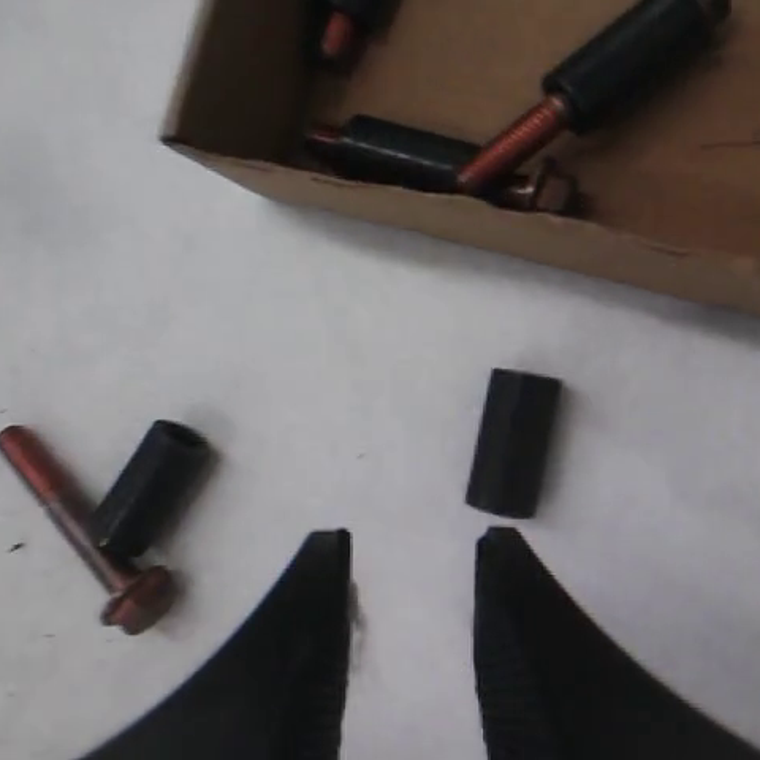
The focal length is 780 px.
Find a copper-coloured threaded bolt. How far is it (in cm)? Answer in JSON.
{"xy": [547, 119], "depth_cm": 18.9}
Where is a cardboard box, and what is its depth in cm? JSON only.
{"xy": [748, 190], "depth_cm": 19.5}
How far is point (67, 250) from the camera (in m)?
0.246
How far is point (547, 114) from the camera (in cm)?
18.9
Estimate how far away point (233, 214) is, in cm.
23.3
